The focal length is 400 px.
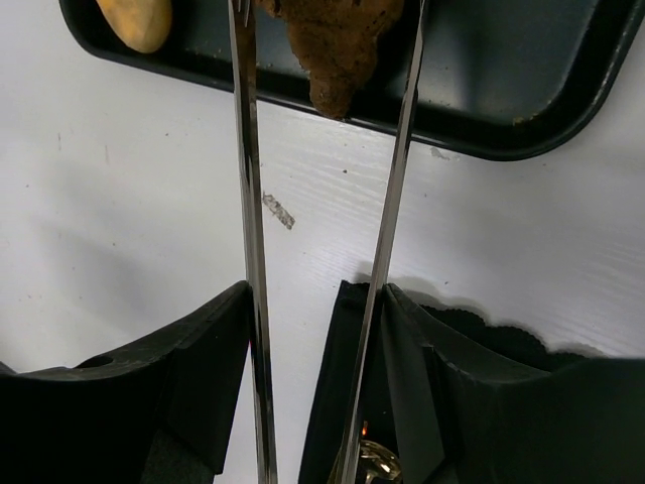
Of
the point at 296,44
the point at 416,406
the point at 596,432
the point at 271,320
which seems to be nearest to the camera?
the point at 596,432

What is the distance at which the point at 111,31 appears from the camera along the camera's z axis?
0.280 metres

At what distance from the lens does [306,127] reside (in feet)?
0.805

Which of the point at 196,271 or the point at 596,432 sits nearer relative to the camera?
the point at 596,432

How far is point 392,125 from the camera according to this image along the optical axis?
20.2 cm

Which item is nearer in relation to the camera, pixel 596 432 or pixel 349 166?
pixel 596 432

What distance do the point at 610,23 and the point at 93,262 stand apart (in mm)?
436

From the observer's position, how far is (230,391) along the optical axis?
0.381ft

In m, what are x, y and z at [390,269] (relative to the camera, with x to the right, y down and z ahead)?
(0.037, 0.019, 0.249)

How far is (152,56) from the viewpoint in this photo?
264 millimetres

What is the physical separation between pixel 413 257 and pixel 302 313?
97mm

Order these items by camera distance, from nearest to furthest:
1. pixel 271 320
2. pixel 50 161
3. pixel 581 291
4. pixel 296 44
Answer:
pixel 296 44
pixel 581 291
pixel 271 320
pixel 50 161

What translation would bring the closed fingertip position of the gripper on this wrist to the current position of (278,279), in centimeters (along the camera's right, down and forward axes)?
(-3.3, 1.1, 14.3)

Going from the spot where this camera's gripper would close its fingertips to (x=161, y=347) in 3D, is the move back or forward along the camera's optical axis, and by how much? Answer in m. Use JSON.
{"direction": "back", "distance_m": 0.065}

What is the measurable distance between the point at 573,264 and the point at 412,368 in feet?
0.507

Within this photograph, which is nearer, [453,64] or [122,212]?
[453,64]

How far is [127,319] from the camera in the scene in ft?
1.298

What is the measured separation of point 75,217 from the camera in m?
0.383

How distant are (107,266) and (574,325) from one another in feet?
1.283

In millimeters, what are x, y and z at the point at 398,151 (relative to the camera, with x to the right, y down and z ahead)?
(37, -48, 219)

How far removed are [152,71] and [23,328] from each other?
0.441 metres

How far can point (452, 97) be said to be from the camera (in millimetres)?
202

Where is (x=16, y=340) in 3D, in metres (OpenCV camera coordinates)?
(-0.429, 0.138, 0.532)

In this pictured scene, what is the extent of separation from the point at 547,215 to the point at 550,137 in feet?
0.148

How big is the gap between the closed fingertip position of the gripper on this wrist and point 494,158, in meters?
0.106

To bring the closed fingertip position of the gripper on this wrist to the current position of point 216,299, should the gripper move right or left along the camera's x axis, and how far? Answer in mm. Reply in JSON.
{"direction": "left", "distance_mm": 30}

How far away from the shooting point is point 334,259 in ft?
0.871
